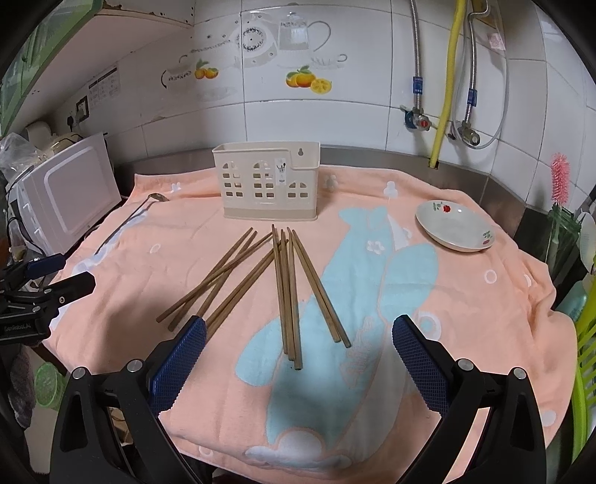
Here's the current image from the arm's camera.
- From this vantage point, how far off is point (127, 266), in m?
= 0.337
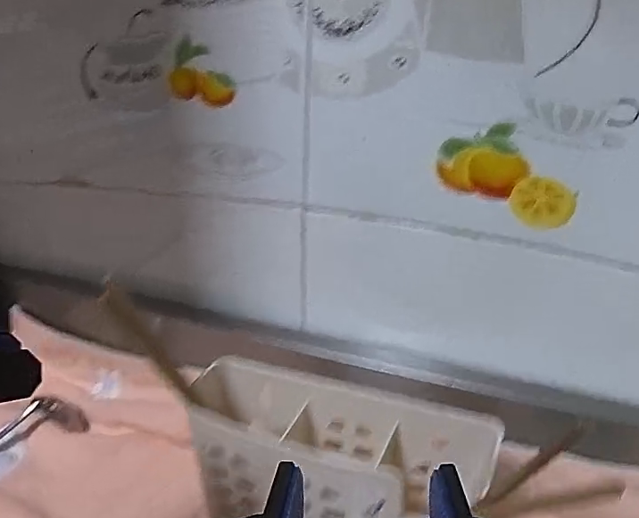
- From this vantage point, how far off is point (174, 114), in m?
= 0.443
